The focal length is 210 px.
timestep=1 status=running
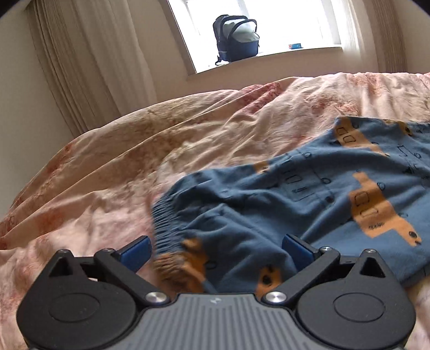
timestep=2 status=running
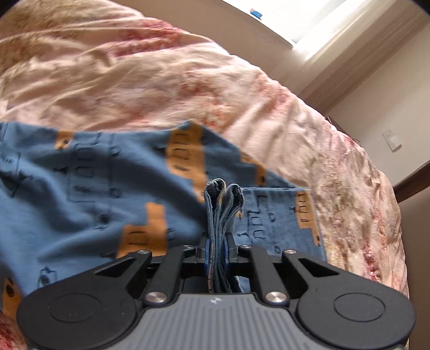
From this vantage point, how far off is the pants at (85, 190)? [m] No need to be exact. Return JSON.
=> {"answer_m": 0.15}
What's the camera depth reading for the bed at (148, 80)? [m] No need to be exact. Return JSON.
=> {"answer_m": 0.23}
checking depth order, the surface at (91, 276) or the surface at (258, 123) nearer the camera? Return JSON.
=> {"answer": "surface at (91, 276)"}
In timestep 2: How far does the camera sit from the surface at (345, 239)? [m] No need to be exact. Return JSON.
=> {"answer_m": 0.34}
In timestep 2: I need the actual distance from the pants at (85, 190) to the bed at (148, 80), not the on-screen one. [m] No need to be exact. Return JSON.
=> {"answer_m": 0.16}
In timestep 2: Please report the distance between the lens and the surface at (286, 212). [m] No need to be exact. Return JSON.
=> {"answer_m": 0.25}
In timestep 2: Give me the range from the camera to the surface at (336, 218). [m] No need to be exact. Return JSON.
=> {"answer_m": 0.35}
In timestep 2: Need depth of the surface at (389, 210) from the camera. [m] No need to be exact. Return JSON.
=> {"answer_m": 0.58}
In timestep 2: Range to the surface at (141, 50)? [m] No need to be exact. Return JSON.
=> {"answer_m": 0.25}
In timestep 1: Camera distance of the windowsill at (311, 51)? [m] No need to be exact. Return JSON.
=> {"answer_m": 1.29}
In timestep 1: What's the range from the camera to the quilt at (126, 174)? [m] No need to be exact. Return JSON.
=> {"answer_m": 0.32}
